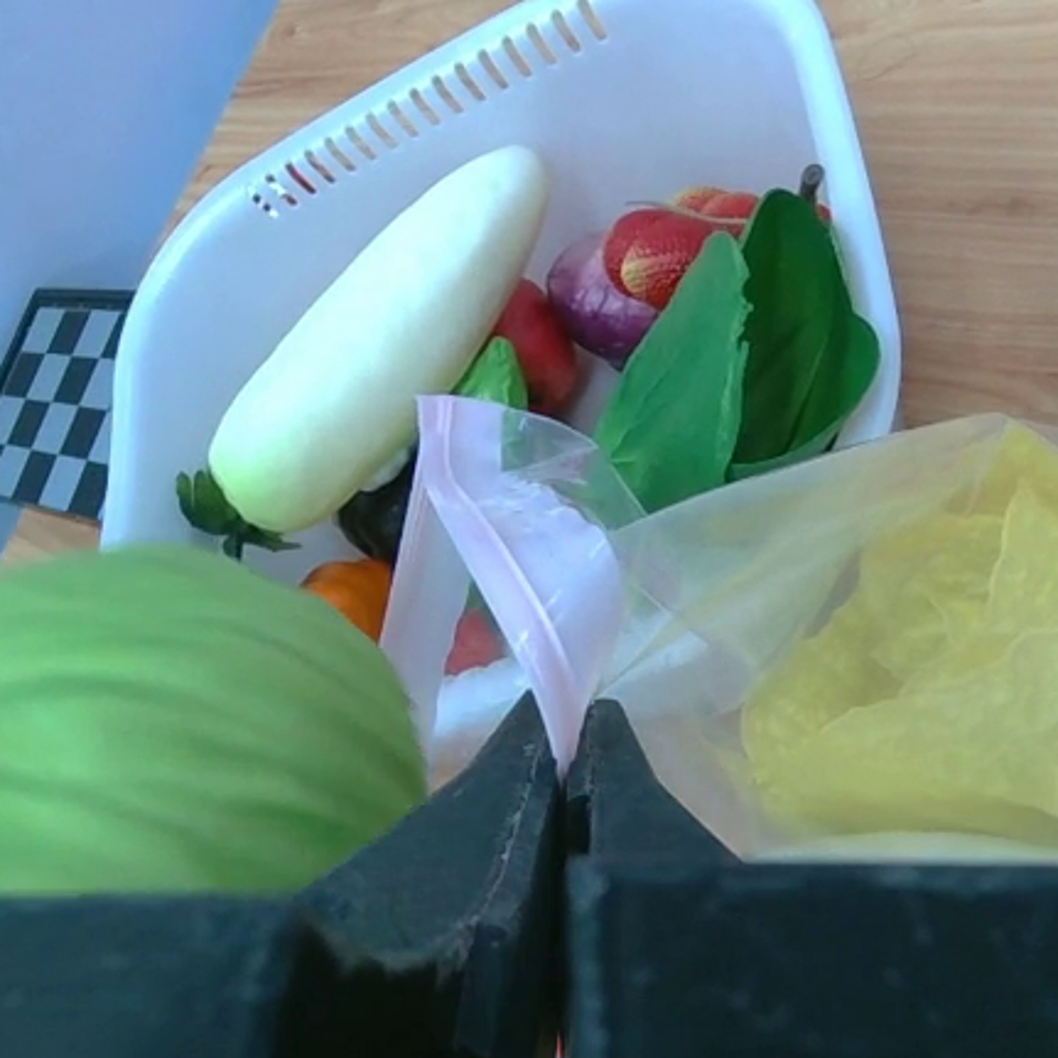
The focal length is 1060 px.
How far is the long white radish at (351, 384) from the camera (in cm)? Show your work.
Real size ≈ 20.2 cm
Endpoints: (240, 515), (541, 164)
Size in pixels = √((541 - 240)² + (515 - 164)²) = 462 px
Distance = focal length × real size / size in pixels = 1060 × 20.2 / 462 = 46.3 cm
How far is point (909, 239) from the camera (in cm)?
47.7
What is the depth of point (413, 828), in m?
0.10
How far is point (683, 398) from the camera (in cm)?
29.7
